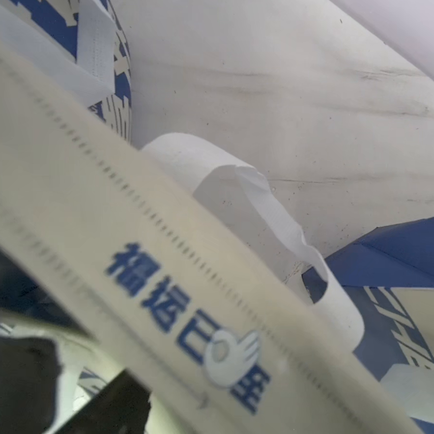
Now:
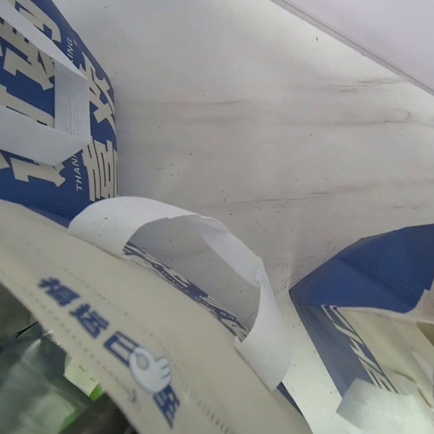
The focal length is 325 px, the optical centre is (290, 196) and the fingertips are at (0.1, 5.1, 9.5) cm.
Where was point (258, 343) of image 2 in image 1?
[335, 308]
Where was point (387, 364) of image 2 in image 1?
out of view
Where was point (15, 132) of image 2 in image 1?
[43, 61]
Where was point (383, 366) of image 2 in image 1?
out of view
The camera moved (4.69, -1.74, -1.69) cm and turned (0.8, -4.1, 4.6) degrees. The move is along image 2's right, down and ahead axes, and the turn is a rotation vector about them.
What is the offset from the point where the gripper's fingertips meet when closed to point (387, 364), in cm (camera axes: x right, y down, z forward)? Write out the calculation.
Same point in image 1: out of view, so can't triangulate
Depth by eye ≈ 18.1 cm
Right of the camera ≈ 5.4 cm
Down from the camera ≈ 8.8 cm
Offset = (right, down, depth) - fingertips = (5.4, 8.8, 18.1) - (0.1, 5.1, 9.5) = (5.3, 3.7, 8.6) cm
Is that point where the fingertips would close? no
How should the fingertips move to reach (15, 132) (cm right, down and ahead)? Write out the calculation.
Same point in image 1: (43, 61)
Lens distortion: small
Corrected for the turn = (43, 61) rotated by (-0.8, 4.1, -4.6) degrees = (70, 91)
Shift in x = 70 - 15 = 55 px
Pixels from centre = 70 - 290 = -220 px
Depth = (focal length · move right - pixels from centre · move ahead) / shift = (325 · 4.69 - (-220) · (-1.69)) / 55 = (1524.25 - 371.8) / 55 = 1152.45 / 55 = 21.0 cm
Right of the camera ≈ -17.9 cm
Down from the camera ≈ -3.8 cm
Offset = (right, down, depth) - fingertips = (-17.9, -3.8, 21.0) - (0.1, 5.1, 9.5) = (-18.0, -8.9, 11.5) cm
Is that point where the fingertips would close? no
